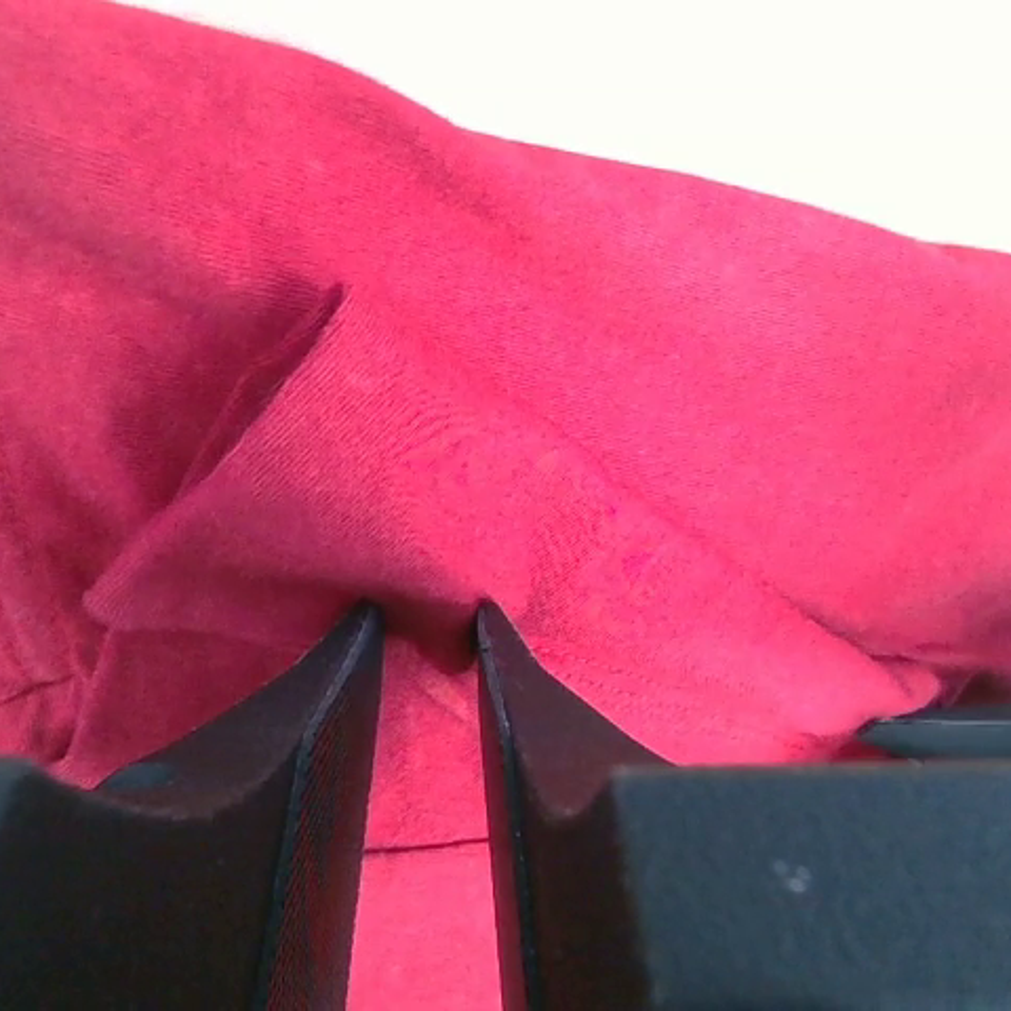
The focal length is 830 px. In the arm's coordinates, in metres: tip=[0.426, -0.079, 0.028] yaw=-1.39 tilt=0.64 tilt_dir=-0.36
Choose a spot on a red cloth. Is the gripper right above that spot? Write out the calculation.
Red cloth: pixel (184, 346)
Spot straight below the gripper: (421, 616)
Offset right in the image: about -0.035 m
Offset up in the image: about 0.049 m
Image right, in the arm's axes = (cos(yaw), sin(yaw)) = (cos(-1.39), sin(-1.39)) = (0.180, -0.984)
Image up, in the arm's axes = (-sin(yaw), cos(yaw)) = (0.984, 0.180)
Move = offset right * image right + offset up * image up = -0.035 * (0.180, -0.984) + 0.049 * (0.984, 0.180) = (0.042, 0.043) m
Target = tip + move = (0.426, -0.079) + (0.042, 0.043) = (0.468, -0.036) m
Distance to move = sqrt(0.042^2 + 0.043^2) = 0.060 m
Lined up (within 0.02 m)? 0.060 >= 0.02, so no
